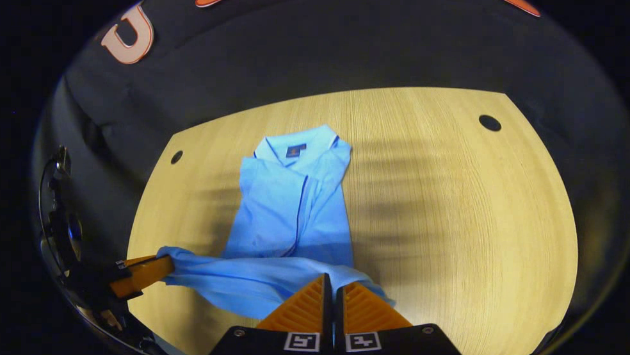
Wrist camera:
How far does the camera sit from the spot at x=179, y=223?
15.6 in.

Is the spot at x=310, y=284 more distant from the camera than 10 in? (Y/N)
N.

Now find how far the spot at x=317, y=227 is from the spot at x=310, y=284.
7.0 in.

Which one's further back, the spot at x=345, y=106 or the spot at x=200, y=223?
The spot at x=345, y=106.

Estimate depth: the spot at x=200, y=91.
18.0 in.

